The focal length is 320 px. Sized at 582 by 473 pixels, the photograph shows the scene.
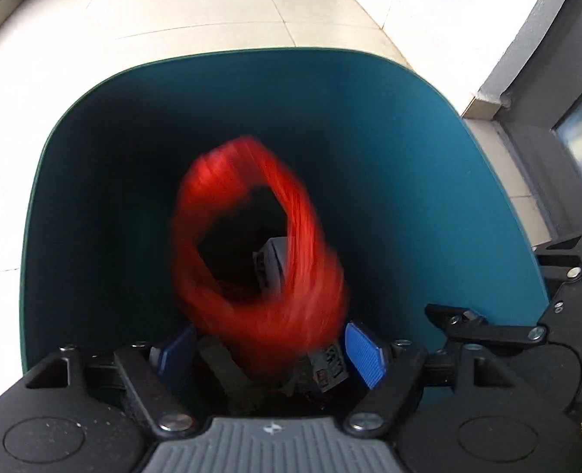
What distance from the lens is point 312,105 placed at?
19.4 cm

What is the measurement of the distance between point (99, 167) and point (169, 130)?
0.047 m

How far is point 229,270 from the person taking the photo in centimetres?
33.3

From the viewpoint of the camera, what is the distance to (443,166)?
17.2cm

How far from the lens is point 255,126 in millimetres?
197

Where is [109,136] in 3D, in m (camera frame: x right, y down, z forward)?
(-0.099, -0.056, 0.153)

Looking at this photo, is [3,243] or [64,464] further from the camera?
[3,243]

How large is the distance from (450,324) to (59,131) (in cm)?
21.3

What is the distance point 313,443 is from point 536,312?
0.124 m

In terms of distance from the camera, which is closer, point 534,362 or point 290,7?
point 534,362

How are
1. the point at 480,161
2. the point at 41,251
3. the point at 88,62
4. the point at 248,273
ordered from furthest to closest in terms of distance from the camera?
the point at 88,62, the point at 248,273, the point at 480,161, the point at 41,251

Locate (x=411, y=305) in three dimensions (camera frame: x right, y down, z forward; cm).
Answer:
(8.8, 4.9, 22.3)

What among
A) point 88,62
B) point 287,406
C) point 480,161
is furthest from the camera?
point 88,62

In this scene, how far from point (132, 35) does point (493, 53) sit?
0.769 m

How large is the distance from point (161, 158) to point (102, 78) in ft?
1.707

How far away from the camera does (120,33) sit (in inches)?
23.69

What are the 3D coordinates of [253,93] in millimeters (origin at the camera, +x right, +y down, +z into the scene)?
(-21, -83, 175)

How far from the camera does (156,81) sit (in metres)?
0.147

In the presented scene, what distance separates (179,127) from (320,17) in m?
0.754

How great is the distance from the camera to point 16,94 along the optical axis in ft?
1.604

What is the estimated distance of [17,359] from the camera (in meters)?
0.289

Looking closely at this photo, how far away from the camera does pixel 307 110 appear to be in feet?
0.645

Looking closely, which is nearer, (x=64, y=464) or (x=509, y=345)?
(x=64, y=464)
